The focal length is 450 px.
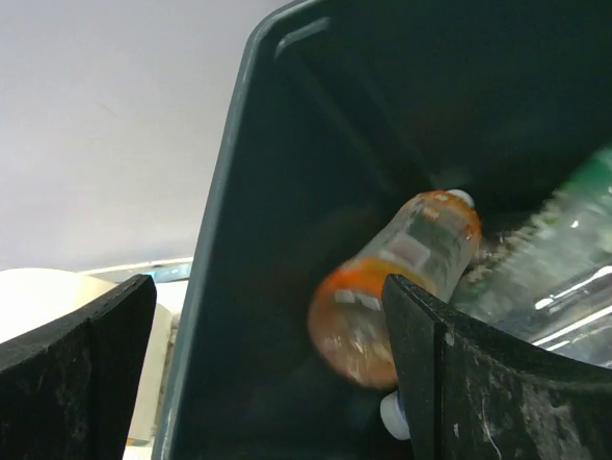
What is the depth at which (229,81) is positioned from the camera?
0.343 metres

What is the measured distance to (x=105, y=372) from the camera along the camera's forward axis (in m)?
0.105

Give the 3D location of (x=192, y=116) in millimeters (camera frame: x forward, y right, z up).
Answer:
(385, -98, 98)

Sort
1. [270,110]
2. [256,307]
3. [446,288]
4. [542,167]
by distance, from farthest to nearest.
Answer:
[542,167]
[446,288]
[270,110]
[256,307]

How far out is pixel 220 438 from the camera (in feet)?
0.659

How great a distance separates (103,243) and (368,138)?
532 millimetres

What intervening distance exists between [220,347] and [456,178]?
26.4cm

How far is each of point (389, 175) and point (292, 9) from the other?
165mm

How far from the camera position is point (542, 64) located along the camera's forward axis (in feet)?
0.902

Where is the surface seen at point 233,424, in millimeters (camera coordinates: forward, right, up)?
(209, -34, -90)

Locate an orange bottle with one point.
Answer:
[383,287]

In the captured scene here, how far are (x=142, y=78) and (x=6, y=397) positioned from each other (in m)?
0.327

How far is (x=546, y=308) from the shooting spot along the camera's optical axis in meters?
0.303

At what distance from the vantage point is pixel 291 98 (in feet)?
0.920

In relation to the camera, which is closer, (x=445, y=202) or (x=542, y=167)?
(x=445, y=202)

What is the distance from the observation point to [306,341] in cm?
26.8

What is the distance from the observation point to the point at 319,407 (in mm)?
268

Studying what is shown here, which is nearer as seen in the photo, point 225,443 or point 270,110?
point 225,443
